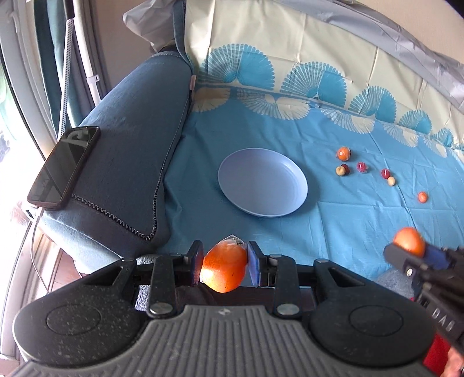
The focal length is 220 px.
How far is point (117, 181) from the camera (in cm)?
28.6
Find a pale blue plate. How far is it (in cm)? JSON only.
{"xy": [263, 182], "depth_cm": 47.4}
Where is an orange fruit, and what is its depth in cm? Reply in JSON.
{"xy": [223, 270], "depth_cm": 13.5}
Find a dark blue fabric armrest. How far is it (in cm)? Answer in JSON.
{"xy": [113, 215], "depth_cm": 25.9}
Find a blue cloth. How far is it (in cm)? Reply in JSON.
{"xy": [348, 217], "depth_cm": 43.2}
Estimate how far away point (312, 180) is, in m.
0.499
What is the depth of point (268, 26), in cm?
55.0
